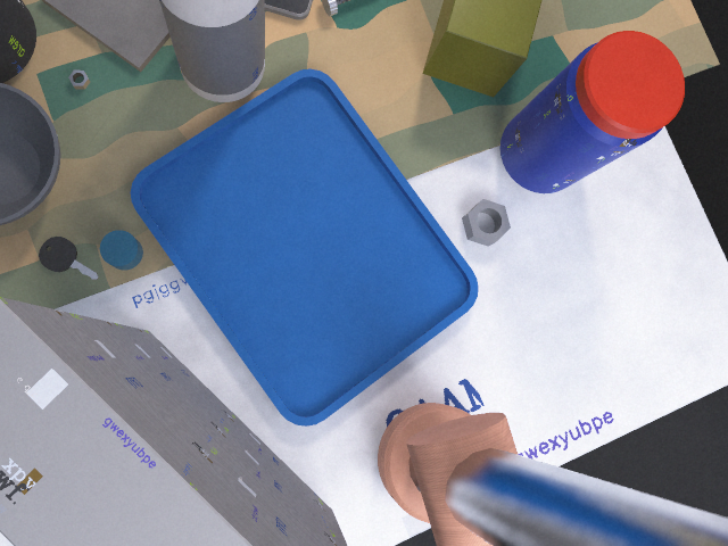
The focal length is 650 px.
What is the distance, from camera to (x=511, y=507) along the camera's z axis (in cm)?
29.8

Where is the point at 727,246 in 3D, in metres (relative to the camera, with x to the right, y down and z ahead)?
(0.523, -0.039, 0.949)

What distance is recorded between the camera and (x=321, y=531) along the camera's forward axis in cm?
36.1

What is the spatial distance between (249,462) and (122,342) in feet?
0.313

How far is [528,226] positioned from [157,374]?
33.3cm

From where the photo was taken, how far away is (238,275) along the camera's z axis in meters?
0.503

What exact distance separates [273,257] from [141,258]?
101 millimetres

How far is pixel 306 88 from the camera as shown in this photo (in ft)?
1.740

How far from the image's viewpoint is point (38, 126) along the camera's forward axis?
0.481 m

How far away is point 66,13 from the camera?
50.5 cm

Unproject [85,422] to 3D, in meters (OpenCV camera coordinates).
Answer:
(-0.092, 0.049, 0.212)

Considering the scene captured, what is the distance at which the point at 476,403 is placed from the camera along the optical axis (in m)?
0.523

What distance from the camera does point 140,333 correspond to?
1.428 ft

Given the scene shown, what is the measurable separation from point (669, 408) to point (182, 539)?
1.504 ft

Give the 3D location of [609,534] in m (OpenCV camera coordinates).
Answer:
(0.085, 0.090, 0.227)

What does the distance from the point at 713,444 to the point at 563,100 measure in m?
1.070

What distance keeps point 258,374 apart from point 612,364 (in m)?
0.291

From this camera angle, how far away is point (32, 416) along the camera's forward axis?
21.0 cm
